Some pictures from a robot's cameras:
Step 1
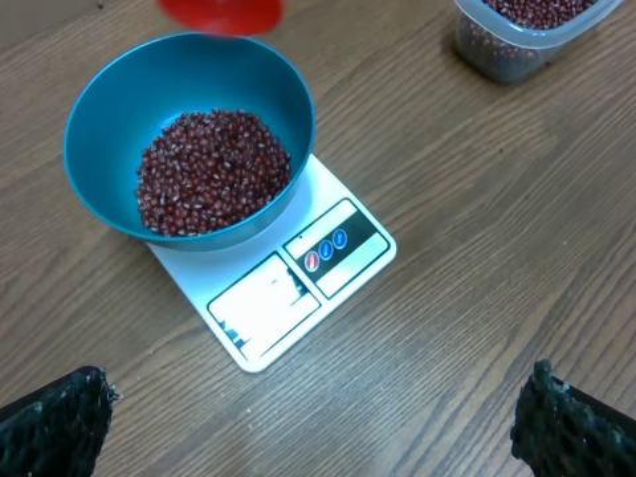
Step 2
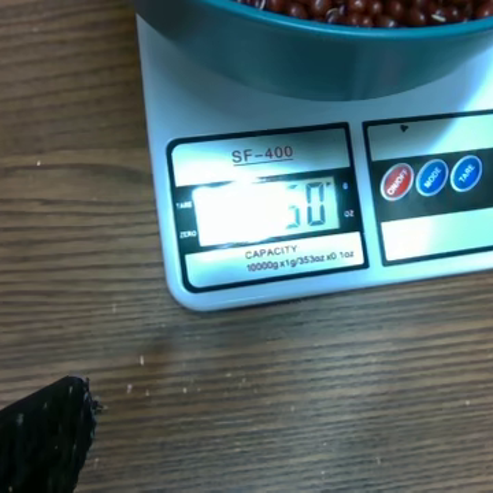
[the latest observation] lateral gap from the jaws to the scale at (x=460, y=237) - Right: 59mm.
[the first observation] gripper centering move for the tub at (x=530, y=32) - Right: 174mm; up: 71mm.
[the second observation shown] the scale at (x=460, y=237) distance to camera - 174mm.
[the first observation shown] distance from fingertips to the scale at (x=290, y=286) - 233mm.
